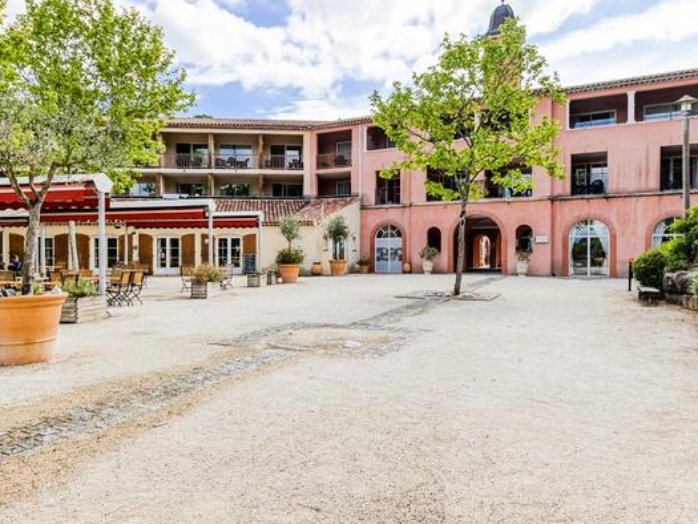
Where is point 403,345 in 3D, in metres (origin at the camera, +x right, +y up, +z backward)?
(0.73, -1.13, -7.30)

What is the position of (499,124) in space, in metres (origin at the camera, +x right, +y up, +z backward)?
(4.12, 3.82, -14.90)

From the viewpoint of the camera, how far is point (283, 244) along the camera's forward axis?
88.8 feet

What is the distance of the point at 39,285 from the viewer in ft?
20.0

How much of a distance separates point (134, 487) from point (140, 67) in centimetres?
1647

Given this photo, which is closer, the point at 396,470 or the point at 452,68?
the point at 396,470

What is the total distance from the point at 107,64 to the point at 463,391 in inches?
627

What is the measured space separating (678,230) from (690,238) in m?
0.64

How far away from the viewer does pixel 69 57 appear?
632 inches

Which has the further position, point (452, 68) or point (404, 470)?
point (452, 68)

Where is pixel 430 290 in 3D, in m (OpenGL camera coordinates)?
(2.44, -0.87, -16.37)

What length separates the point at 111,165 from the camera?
9831 millimetres

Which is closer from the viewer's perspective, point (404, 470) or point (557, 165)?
point (404, 470)

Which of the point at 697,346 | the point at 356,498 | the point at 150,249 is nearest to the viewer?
the point at 356,498

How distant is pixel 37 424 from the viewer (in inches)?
151

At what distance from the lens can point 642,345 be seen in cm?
753

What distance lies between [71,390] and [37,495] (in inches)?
89.4

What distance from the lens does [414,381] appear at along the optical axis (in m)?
5.31

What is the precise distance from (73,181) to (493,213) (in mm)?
21295

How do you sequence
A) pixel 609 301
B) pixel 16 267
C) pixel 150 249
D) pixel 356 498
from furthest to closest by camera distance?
pixel 150 249 > pixel 16 267 > pixel 609 301 > pixel 356 498

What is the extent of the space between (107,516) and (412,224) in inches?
1051

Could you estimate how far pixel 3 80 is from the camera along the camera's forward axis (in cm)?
1224

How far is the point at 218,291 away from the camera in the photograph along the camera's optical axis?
16.2m
